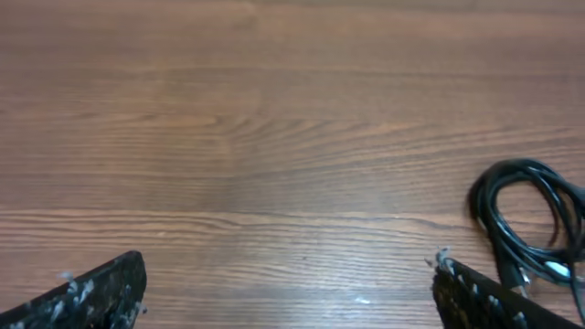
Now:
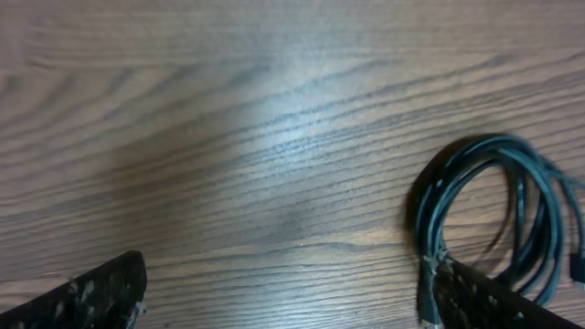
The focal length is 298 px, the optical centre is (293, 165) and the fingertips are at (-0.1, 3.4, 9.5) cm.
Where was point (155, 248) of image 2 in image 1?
[303, 205]
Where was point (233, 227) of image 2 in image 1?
[351, 199]
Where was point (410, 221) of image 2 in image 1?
[474, 213]
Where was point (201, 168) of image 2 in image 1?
[333, 165]
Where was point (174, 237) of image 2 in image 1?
[315, 200]
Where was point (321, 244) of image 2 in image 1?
[411, 219]
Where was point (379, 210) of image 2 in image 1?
[449, 202]
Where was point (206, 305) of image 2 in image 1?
[331, 249]
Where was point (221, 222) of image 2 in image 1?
[343, 195]
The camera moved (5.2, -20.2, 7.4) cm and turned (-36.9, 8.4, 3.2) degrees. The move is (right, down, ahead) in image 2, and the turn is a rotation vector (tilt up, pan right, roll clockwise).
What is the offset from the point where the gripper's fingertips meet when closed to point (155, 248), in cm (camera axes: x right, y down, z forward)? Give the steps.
Same point in image 1: (303, 205)
Lens distortion: small
Without the rotation = (303, 205) rotated by (36.9, -8.4, -3.2) degrees = (252, -2)
Shift in y = -2 - 248 = -250 px
Pixels from centre = -2 - 165 = -167 px
Depth = (focal length * move down - pixels from centre * move ahead) / shift = (298 * (-20.2) - (-167) * 7.4) / (-250) = (-6019.6 - (-1235.8)) / (-250) = -4783.8 / (-250) = 19.1 cm
Right of the camera = (x - centre x) * depth / focal length = (155 - 293) * 19.1 / 298 = -8.8 cm
Down from the camera = (y - centre y) * depth / focal length = (248 - 165) * 19.1 / 298 = 5.3 cm
From the fingertips = (right, down, depth) - fingertips = (-8.8, 5.3, 19.1) - (-0.1, 3.4, 9.5) = (-8.7, 1.9, 9.6) cm
Is that point where the fingertips would close? no
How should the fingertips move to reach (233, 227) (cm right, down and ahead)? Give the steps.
Same point in image 1: (351, 199)
Lens distortion: small
Without the rotation = (351, 199) rotated by (36.9, -8.4, -3.2) degrees = (306, -11)
Shift in y = -11 - 227 = -238 px
Pixels from centre = -11 - 165 = -176 px
Depth = (focal length * move down - pixels from centre * move ahead) / shift = (298 * (-20.2) - (-176) * 7.4) / (-238) = (-6019.6 - (-1302.4)) / (-238) = -4717.2 / (-238) = 19.8 cm
Right of the camera = (x - centre x) * depth / focal length = (233 - 293) * 19.8 / 298 = -4.0 cm
Down from the camera = (y - centre y) * depth / focal length = (227 - 165) * 19.8 / 298 = 4.1 cm
From the fingertips = (right, down, depth) - fingertips = (-4.0, 4.1, 19.8) - (-0.1, 3.4, 9.5) = (-3.9, 0.7, 10.3) cm
Is that point where the fingertips would close? no
